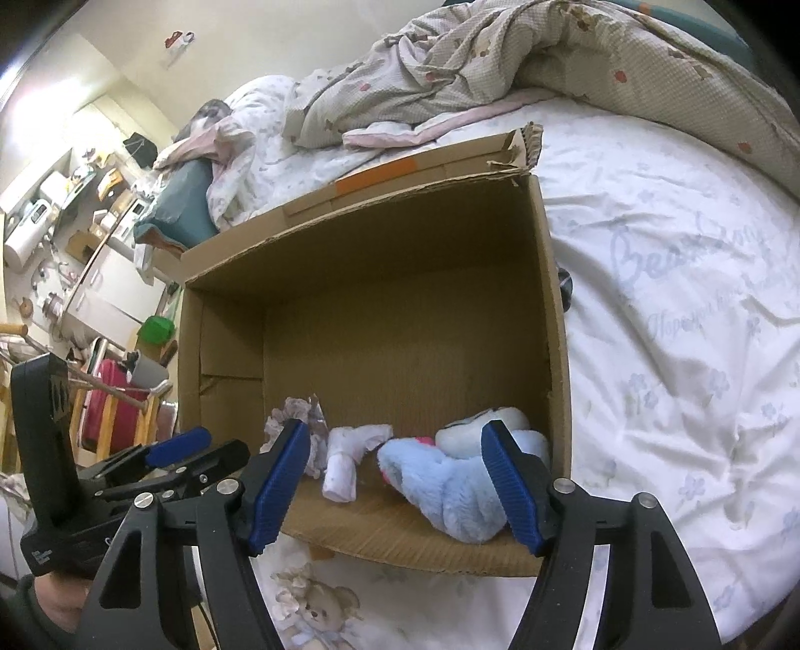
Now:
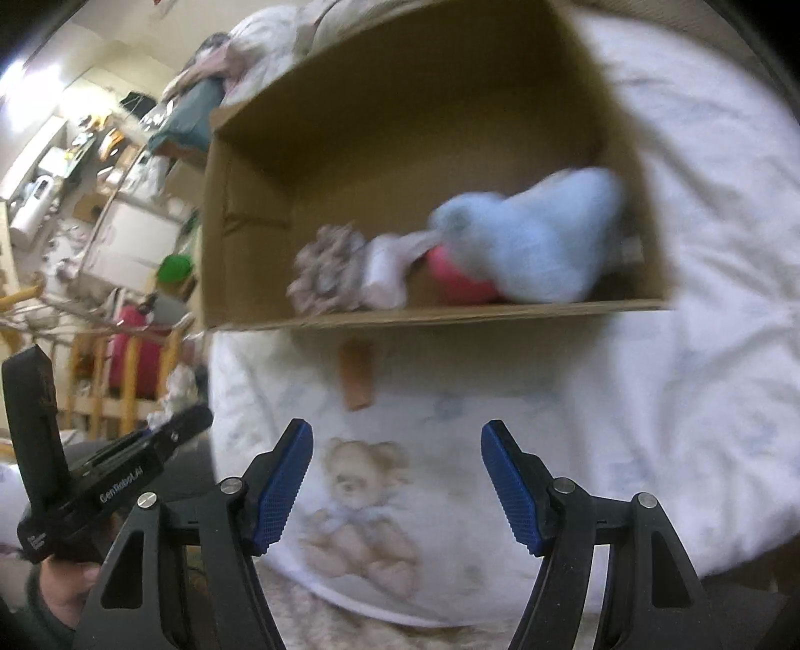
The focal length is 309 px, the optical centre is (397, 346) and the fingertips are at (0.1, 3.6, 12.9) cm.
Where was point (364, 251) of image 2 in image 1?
[325, 433]
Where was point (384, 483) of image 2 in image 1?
[342, 616]
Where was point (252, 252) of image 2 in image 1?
[225, 412]
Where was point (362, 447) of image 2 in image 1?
[325, 589]
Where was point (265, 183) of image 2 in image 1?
[237, 337]
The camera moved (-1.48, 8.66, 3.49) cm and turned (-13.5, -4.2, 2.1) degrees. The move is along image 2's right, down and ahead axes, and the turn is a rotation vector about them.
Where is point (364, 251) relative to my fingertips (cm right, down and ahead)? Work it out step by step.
Same point in image 1: (325, 433)
Lens distortion: small
With the camera's turn undone = (325, 433) rotated by (13.5, 4.2, -2.1) degrees = (353, 359)
Disparity in y = 359 - 251 = 108 px
Pixels from centre = 359 - 346 = 13 px
Depth = (focal length × move down - pixels from centre × move ahead) / disparity = (309 × 8.66 - 13 × 3.49) / 108 = (2675.94 - 45.37) / 108 = 2630.57 / 108 = 24.4 cm
Right of the camera ≈ -2.7 cm
Down from the camera ≈ -7.8 cm
Offset = (right, down, depth) - fingertips = (-2.7, -7.8, 24.4) - (0.1, 3.6, 12.9) = (-2.8, -11.4, 11.5) cm
Between the fingers? no
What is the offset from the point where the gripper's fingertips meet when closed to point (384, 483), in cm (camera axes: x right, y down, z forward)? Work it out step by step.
Same point in image 1: (342, 616)
Lens distortion: too large to triangulate
Estimated depth ≈ 20.0 cm
Right of the camera ≈ -0.9 cm
Down from the camera ≈ 9.6 cm
Offset = (right, down, depth) - fingertips = (-0.9, 9.6, 20.0) - (0.1, 3.6, 12.9) = (-1.0, 6.0, 7.1) cm
Between the fingers? no
